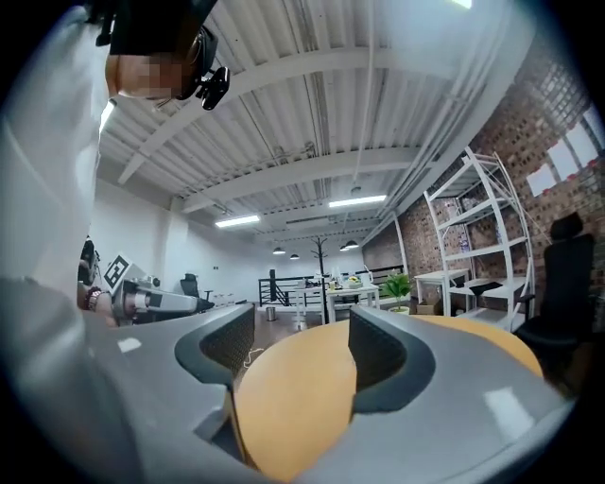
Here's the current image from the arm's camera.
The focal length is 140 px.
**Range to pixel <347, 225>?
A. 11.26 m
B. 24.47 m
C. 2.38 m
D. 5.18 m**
D

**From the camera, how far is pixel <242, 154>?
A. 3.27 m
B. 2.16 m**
B

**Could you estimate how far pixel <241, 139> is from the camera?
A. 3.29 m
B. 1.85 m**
B

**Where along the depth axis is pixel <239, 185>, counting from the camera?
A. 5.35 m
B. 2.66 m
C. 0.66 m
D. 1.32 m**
B

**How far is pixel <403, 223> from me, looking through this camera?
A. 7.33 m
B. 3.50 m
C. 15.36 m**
B

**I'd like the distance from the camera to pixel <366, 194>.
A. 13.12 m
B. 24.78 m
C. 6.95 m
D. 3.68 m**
D

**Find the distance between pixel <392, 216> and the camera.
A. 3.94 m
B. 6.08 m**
A

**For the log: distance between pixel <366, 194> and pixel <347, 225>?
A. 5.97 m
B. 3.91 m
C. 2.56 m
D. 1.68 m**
D

